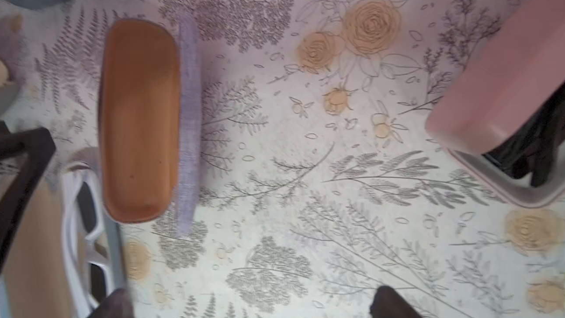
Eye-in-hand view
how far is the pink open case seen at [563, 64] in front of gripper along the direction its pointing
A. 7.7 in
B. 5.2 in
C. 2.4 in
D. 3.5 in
C
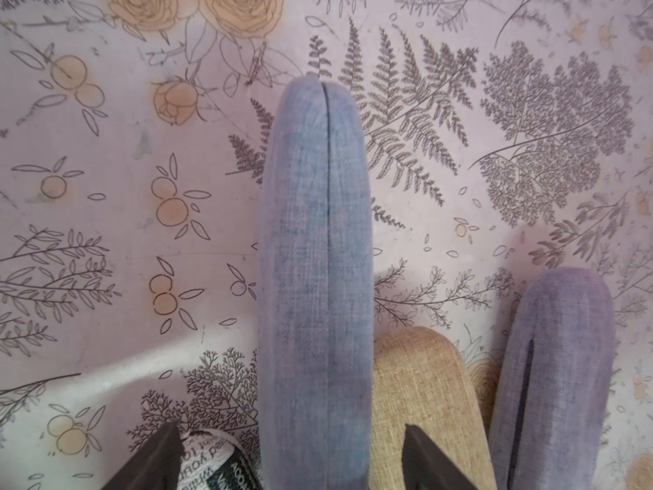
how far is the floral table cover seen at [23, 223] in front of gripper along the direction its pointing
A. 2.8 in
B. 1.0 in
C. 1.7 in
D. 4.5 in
C
